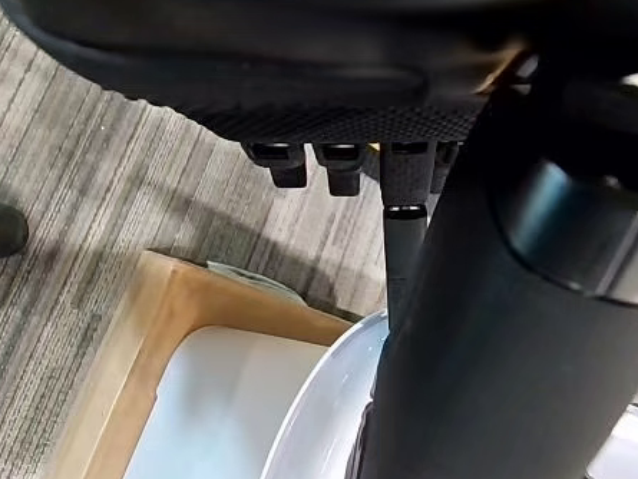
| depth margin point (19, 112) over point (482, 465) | 42.4 cm |
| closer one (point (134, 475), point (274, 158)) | Point (274, 158) |
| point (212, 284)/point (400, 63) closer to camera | Point (400, 63) |
